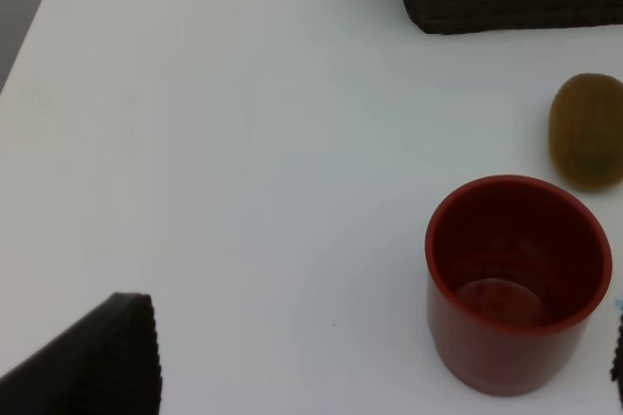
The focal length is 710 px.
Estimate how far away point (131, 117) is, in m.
0.507
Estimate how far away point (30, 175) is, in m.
0.474
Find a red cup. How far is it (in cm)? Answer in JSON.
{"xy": [519, 286], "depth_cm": 39.9}
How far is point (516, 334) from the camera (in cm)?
30.5
